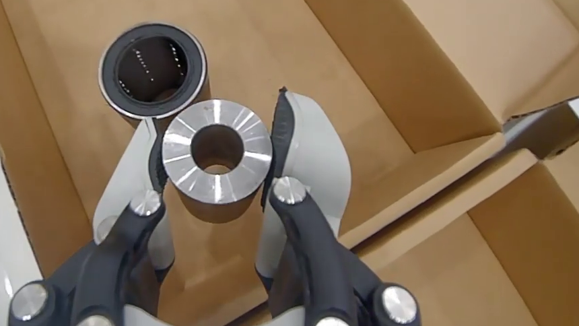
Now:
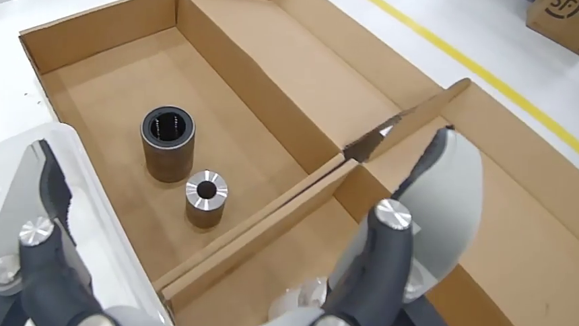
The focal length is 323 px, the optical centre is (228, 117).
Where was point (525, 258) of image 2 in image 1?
out of view
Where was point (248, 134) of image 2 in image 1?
[313, 63]
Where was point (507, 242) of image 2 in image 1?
out of view
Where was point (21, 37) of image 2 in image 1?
out of view
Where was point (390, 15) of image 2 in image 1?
out of view
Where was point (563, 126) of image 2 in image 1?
out of view
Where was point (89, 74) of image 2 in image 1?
out of view
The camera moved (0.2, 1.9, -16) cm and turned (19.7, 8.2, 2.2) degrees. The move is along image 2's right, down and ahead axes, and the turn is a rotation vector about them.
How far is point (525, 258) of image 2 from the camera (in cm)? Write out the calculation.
In image 1: out of view, so can't triangulate
Depth by eye ≈ 27.7 cm
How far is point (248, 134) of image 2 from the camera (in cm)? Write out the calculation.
In image 1: (313, 63)
Lens distortion: small
With the camera's turn undone = (313, 63) rotated by (-19.7, -8.2, -2.2) degrees = (265, 173)
Parallax in y = 173 - 134 = 39 px
Pixels from centre = 173 - 117 = 56 px
Depth = (focal length * move down - pixels from centre * move ahead) / parallax = (323 * 1.9 - 56 * (-16)) / 39 = (613.7 - (-896)) / 39 = 1509.7 / 39 = 38.7 cm
